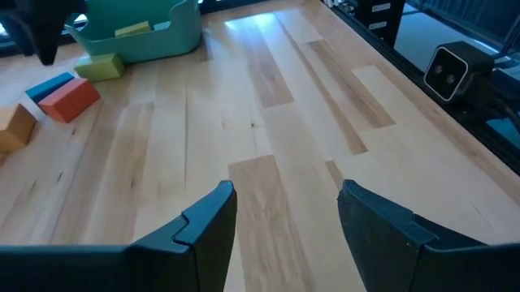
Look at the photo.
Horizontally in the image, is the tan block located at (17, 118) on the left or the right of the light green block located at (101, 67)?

left

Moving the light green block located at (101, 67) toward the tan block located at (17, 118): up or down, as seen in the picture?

down

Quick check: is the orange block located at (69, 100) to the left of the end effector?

yes

